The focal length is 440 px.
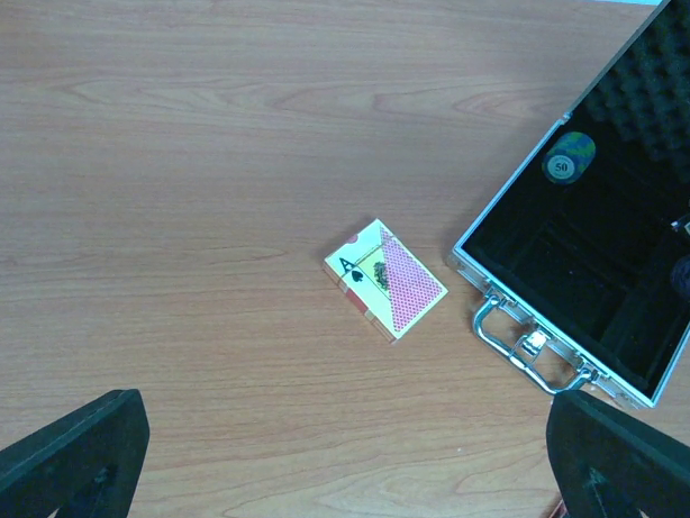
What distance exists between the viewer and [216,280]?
14.83 inches

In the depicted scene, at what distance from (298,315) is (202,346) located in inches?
3.20

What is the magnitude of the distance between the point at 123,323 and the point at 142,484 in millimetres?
122

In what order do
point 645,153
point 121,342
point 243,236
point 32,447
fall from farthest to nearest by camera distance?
point 645,153 → point 243,236 → point 121,342 → point 32,447

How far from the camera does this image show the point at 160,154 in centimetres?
41.6

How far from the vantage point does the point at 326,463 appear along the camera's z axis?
1.094 ft

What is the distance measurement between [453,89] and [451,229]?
0.180 meters

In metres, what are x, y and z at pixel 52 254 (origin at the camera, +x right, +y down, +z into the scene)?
(-0.247, -0.004, 0.366)

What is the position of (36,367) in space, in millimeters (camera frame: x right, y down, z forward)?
(-235, 83, 331)

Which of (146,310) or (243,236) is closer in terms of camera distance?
(146,310)

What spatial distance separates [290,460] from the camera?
0.331m

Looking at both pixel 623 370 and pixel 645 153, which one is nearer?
pixel 623 370

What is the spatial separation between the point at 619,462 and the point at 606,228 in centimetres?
42.4

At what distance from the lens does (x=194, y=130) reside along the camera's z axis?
431 millimetres

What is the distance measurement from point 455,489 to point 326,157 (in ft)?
1.033

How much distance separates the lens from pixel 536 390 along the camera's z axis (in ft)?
1.236

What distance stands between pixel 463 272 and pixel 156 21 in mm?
424

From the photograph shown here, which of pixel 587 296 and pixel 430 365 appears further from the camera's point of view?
pixel 587 296

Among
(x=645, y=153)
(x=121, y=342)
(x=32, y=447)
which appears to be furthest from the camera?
(x=645, y=153)

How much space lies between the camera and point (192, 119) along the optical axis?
0.436 metres

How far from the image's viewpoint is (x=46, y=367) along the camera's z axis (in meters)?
0.332

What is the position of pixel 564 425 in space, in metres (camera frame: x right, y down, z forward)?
(0.044, 0.034, 0.088)

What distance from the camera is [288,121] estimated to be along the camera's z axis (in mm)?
450
